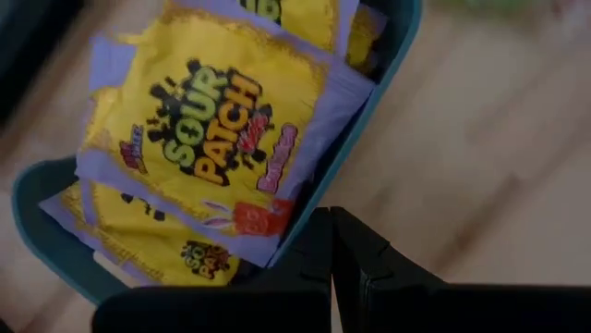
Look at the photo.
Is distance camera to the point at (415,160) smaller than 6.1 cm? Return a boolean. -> False
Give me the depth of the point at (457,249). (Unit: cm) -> 13.9 cm, roughly.
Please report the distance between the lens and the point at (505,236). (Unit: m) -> Approximately 0.136 m.
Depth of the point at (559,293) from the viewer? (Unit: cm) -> Close to 3.4 cm.
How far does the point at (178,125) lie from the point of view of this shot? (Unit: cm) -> Depth: 8.1 cm.
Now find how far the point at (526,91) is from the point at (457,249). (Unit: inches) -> roughly 3.1 in
